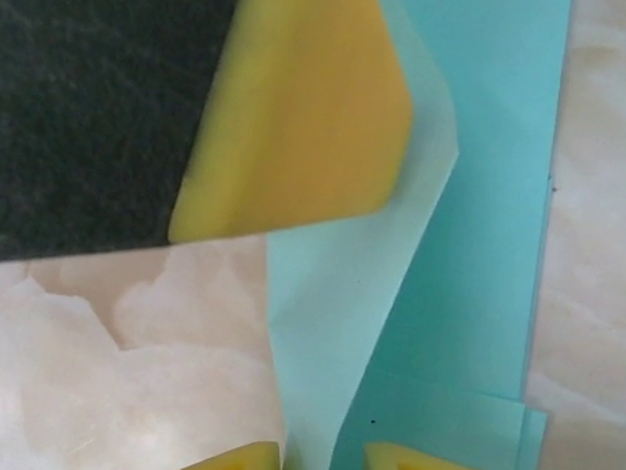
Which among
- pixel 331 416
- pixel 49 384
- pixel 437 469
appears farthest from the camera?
pixel 49 384

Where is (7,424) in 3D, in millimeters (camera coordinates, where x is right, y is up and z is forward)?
(-66, -41, 120)

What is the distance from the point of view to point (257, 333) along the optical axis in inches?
4.36

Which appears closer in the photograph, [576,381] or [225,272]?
[576,381]

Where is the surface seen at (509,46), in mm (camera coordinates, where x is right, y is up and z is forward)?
(40, 38, 115)

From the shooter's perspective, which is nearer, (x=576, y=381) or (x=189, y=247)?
(x=576, y=381)

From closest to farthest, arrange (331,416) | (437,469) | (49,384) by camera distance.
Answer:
1. (437,469)
2. (331,416)
3. (49,384)

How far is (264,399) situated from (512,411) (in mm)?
45

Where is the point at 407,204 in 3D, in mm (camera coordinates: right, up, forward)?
(18, 6, 110)

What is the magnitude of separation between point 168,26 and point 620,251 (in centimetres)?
8.8

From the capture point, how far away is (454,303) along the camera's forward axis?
0.333 ft

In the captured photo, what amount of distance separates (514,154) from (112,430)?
0.097m

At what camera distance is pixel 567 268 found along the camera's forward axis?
98 millimetres

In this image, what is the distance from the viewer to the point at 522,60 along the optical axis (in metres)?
0.113

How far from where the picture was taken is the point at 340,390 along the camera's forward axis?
10.2cm

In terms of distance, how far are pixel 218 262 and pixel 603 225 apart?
0.244 feet

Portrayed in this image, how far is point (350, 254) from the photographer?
0.110 m

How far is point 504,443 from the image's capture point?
0.091m

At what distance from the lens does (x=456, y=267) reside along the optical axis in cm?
10.3

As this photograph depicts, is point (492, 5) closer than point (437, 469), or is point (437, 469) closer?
point (437, 469)

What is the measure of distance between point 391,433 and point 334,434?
1.0cm

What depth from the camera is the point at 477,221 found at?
4.14 inches

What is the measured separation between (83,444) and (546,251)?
0.322ft
